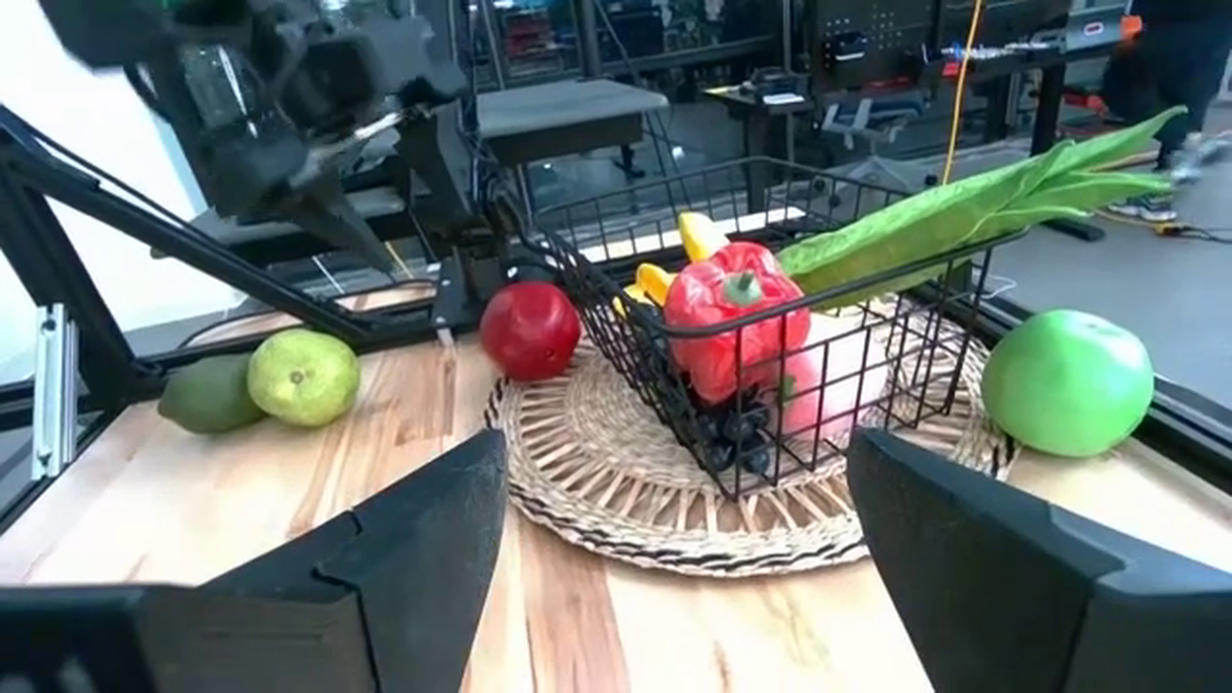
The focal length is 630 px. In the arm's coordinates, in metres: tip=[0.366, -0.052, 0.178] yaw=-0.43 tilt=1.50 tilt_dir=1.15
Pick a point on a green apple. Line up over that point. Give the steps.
Green apple: pixel (1065, 378)
Spot straight below the gripper: below the image
Error right in the image ~ 0.210 m
Error up in the image ~ 0.205 m
Image right, in the arm's axes = (cos(yaw), sin(yaw)) = (cos(-0.43), sin(-0.43)) = (0.909, -0.417)
Image up, in the arm's axes = (-sin(yaw), cos(yaw)) = (0.417, 0.909)
Move = error right * image right + error up * image up = 0.210 * (0.909, -0.417) + 0.205 * (0.417, 0.909) = (0.276, 0.099) m
Target = tip + move = (0.366, -0.052) + (0.276, 0.099) = (0.642, 0.047) m
Length of the move = sqrt(0.276**2 + 0.099**2) = 0.293 m
Lined up before the move (within 0.02 m)? 0.293 >= 0.02, so no
